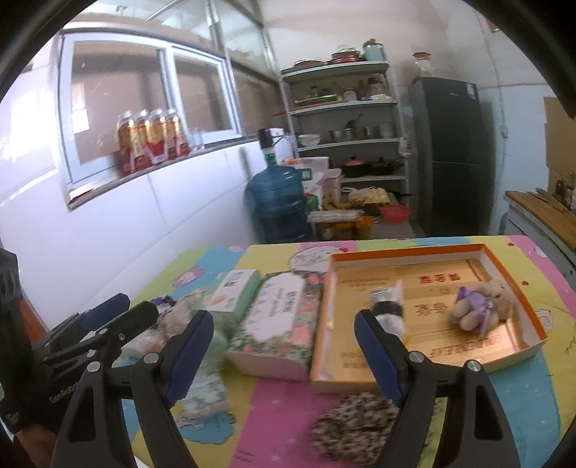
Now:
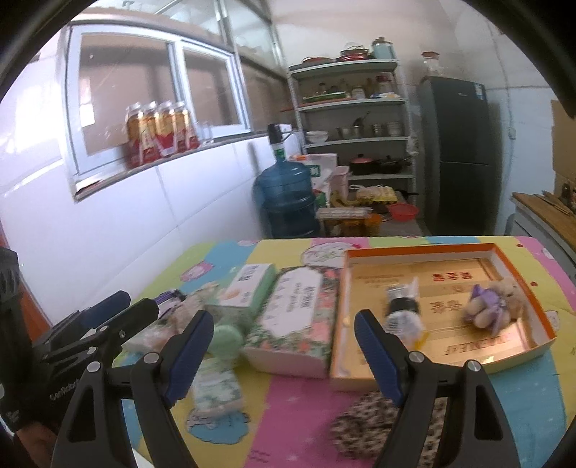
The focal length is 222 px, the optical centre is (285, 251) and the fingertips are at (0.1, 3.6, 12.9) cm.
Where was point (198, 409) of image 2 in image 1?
[187, 410]
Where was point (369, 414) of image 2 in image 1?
[349, 417]
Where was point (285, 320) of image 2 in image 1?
[267, 325]
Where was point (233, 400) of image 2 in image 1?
[218, 402]
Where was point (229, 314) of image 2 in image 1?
[215, 319]
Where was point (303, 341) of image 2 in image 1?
[283, 345]
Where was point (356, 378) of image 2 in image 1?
[338, 381]
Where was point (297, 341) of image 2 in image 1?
[277, 345]
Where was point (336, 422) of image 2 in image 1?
[317, 424]
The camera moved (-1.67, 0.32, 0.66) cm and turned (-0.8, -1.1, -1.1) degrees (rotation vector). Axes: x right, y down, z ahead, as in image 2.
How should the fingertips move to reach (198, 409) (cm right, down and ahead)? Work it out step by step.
Match in image 1: (187, 410)
Lens distortion: too large to triangulate
Estimated depth ≈ 17.2 cm
Right of the camera ≈ -8.9 cm
Down from the camera ≈ 16.3 cm
Offset = (right, down, depth) - fingertips = (-8.9, 16.3, 17.2) - (0.1, 3.6, 12.9) = (-9.0, 12.7, 4.3) cm
Is that point where the fingertips would close? no
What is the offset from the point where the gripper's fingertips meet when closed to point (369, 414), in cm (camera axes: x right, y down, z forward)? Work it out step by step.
Match in image 1: (349, 417)
Lens distortion: too large to triangulate
Estimated depth ≈ 14.0 cm
Right of the camera ≈ 7.2 cm
Down from the camera ≈ 13.9 cm
Offset = (right, down, depth) - fingertips = (7.2, 13.9, 14.0) - (0.1, 3.6, 12.9) = (7.1, 10.3, 1.1) cm
Is that point where the fingertips would close? no
